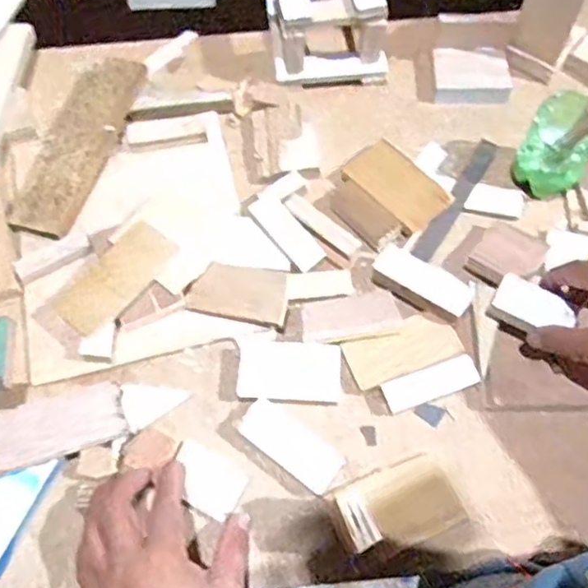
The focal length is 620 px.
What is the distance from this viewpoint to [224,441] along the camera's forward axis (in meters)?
0.477

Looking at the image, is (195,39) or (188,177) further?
(195,39)

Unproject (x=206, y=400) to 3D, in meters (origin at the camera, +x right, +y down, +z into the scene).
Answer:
(-0.070, 0.085, 0.493)

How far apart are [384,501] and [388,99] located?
1.245 ft

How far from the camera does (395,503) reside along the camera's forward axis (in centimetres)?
45.0

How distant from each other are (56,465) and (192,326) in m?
0.146

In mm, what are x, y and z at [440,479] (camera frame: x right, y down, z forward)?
(108, 137, 453)

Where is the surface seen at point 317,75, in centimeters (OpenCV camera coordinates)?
(2.3, -21.3, 60.8)

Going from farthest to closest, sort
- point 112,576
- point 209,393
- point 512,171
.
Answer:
point 512,171, point 209,393, point 112,576

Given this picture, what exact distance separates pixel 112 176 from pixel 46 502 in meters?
0.282

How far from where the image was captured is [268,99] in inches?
23.68

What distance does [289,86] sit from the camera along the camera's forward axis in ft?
2.002

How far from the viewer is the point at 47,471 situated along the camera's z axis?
0.457 metres

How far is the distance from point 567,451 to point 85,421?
1.208ft

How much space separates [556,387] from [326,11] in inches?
14.92

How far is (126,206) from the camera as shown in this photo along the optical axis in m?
0.551

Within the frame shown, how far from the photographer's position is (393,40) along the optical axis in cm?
65.8

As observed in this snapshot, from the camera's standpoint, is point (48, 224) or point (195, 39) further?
point (195, 39)

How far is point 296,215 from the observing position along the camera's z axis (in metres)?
0.539

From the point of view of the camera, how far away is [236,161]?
1.925 ft

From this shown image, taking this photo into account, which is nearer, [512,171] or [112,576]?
[112,576]

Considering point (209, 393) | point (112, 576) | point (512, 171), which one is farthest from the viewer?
point (512, 171)

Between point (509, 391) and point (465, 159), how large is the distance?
22.4 cm
